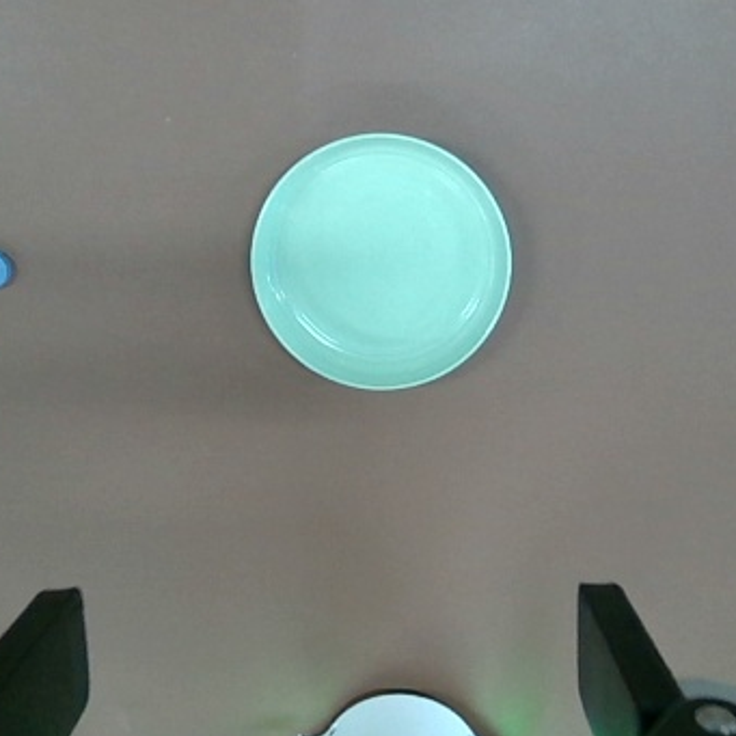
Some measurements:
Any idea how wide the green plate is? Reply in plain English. From the image, the width of the green plate is estimated at 19.9 centimetres.
